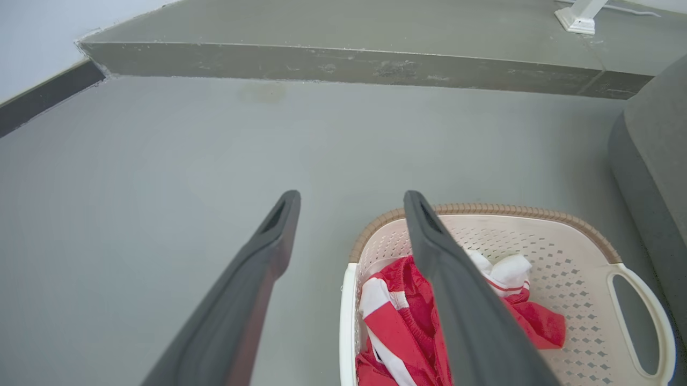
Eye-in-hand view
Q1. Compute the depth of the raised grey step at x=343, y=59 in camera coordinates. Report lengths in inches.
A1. 19.3

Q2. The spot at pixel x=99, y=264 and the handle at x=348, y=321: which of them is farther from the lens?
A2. spot at pixel x=99, y=264

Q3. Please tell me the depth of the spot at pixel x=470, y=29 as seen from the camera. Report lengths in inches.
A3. 20.7

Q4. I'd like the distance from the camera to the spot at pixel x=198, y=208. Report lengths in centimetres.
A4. 40.4

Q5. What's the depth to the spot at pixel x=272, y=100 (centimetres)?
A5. 50.6

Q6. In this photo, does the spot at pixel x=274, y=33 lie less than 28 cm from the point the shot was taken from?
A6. No

